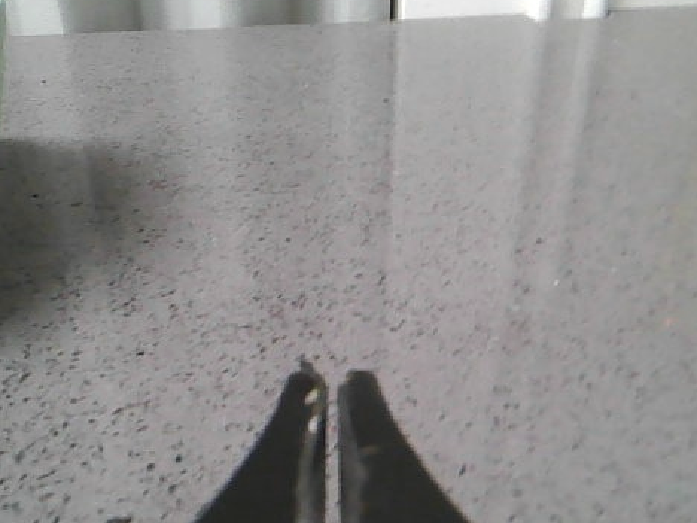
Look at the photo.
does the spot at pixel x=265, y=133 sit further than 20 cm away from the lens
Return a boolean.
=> True
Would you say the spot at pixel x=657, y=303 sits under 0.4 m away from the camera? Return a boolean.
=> True
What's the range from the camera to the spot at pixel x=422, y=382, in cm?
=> It's about 23 cm away.
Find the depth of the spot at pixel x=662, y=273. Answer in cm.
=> Around 29 cm.
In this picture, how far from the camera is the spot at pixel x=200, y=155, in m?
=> Roughly 0.38 m from the viewpoint.
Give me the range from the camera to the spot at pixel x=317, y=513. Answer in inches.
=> The depth is 3 in.
